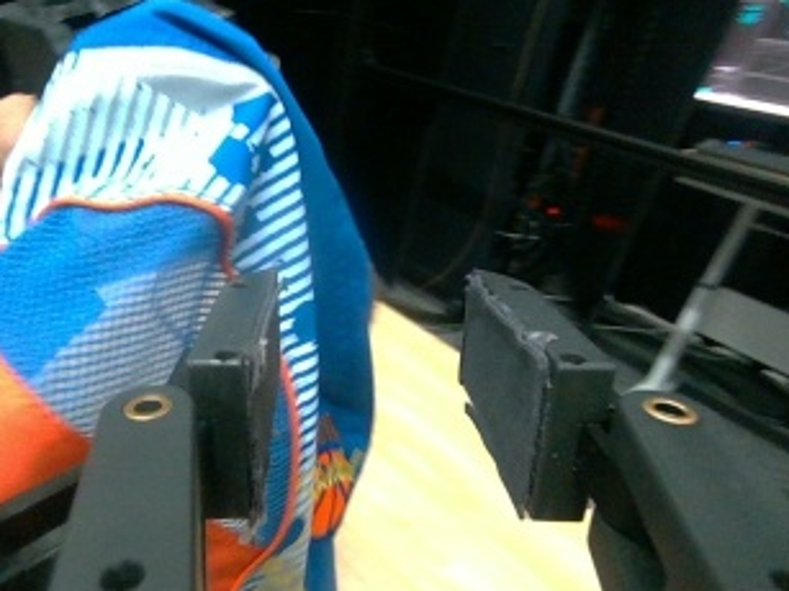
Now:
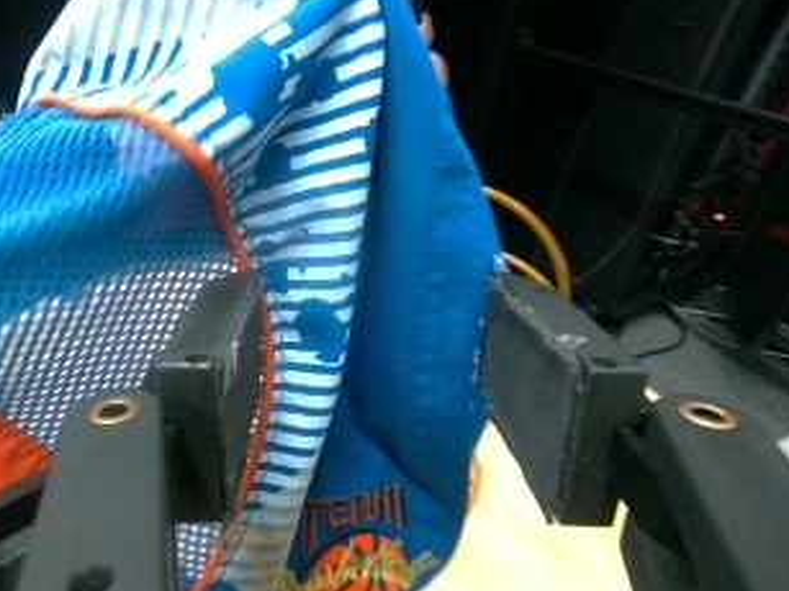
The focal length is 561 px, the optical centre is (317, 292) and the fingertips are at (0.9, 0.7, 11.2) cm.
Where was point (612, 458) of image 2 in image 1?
[196, 402]
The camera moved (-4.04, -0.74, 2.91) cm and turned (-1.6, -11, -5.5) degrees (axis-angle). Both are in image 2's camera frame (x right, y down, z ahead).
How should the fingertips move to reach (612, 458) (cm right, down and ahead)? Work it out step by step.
In image 1: (196, 402)
Lens distortion: small
With the camera's turn undone = (196, 402) rotated by (1.6, 11, 5.5) degrees = (297, 377)
Shift in x = 297 - 612 = -315 px
Pixels from centre = 297 - 317 = -20 px
Depth = (focal length * move right - pixels from centre * move ahead) / shift = (561 * (-4.04) - (-20) * 2.91) / (-315) = (-2266.44 - (-58.2)) / (-315) = -2208.24 / (-315) = 7.0 cm
Right of the camera = (x - centre x) * depth / focal length = (612 - 317) * 7.0 / 561 = 3.7 cm
Down from the camera = (y - centre y) * depth / focal length = (458 - 292) * 7.0 / 561 = 2.1 cm
From the fingertips = (right, down, depth) - fingertips = (3.7, 2.1, 7.0) - (0.9, 0.7, 11.2) = (2.8, 1.4, -4.2) cm
Is that point where the fingertips would close? maybe
